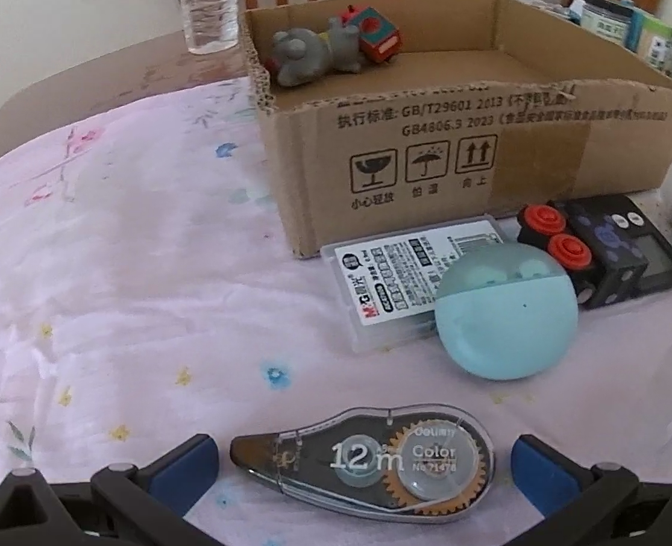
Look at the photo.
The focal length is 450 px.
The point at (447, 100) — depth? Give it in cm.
Approx. 16.3 cm.
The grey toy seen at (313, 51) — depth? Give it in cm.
Approx. 29.9 cm.
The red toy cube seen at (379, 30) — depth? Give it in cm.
Approx. 30.7 cm.
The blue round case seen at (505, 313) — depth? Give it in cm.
Approx. 14.7 cm.
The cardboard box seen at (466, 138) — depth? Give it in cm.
Approx. 17.9 cm.
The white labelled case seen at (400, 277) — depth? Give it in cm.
Approx. 18.2 cm.
